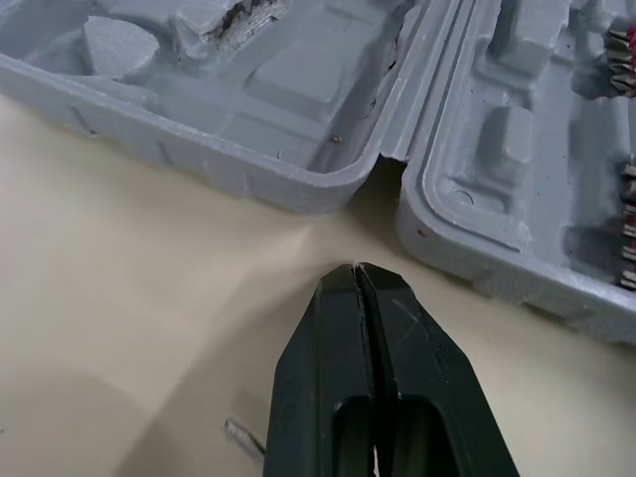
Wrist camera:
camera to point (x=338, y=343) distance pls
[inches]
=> 2.6 inches
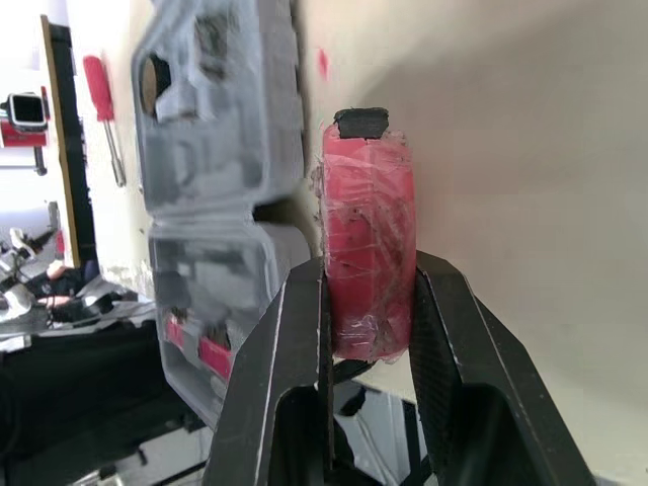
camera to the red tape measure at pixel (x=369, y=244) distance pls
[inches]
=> 2.9 inches
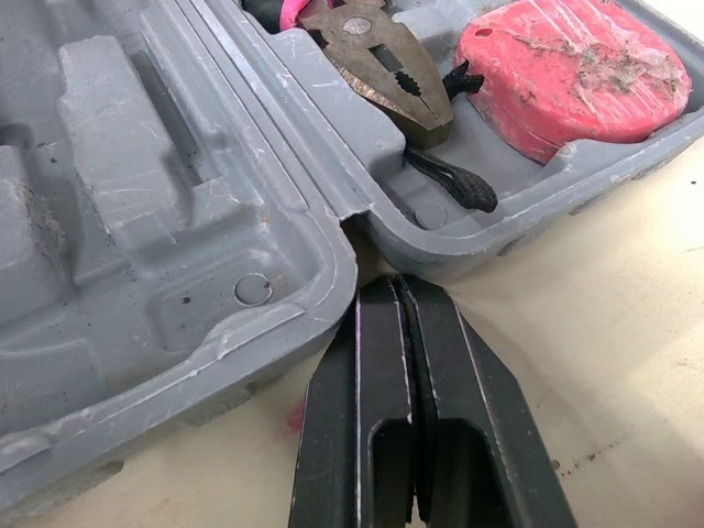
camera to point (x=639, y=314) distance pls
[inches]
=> 4.1 inches
